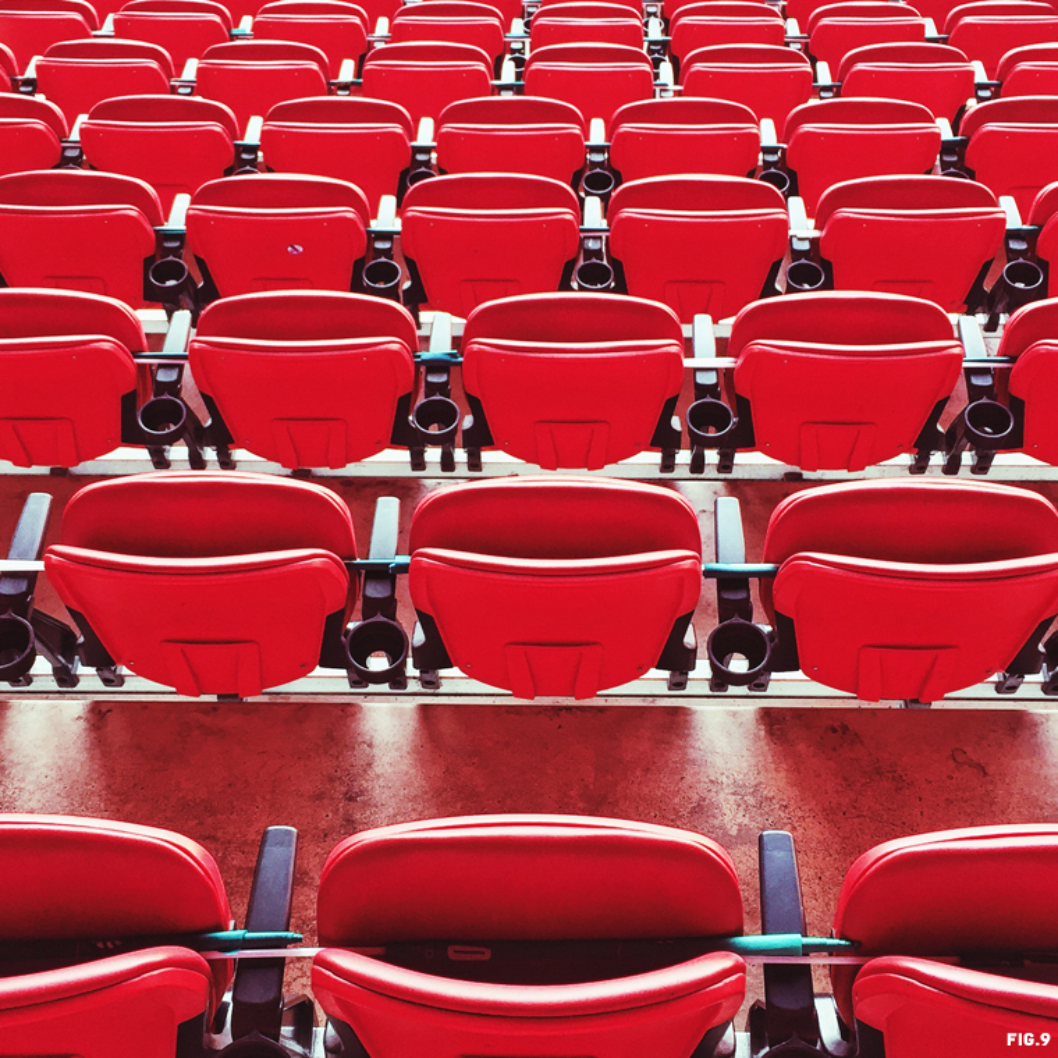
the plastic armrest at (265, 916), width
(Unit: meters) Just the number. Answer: 0.05
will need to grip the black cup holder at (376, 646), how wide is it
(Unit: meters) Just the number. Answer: 0.10
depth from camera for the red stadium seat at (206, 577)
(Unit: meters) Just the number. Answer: 1.79
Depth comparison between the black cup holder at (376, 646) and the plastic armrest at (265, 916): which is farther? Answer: black cup holder
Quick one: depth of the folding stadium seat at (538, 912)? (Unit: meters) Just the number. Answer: 1.55
